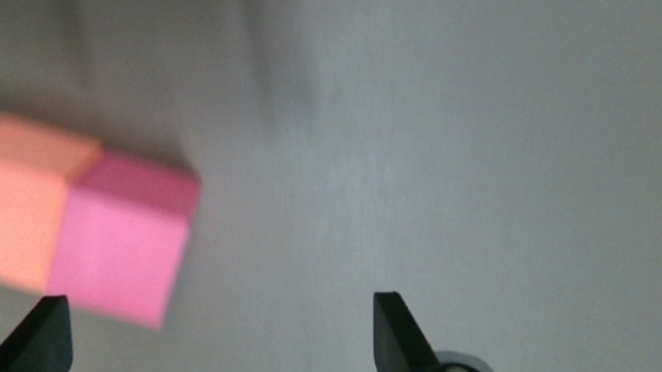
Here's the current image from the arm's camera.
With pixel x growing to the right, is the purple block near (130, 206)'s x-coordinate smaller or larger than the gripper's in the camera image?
Smaller.
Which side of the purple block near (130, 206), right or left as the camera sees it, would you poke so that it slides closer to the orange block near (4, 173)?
Right.
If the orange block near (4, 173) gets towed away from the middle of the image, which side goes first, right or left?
Left.
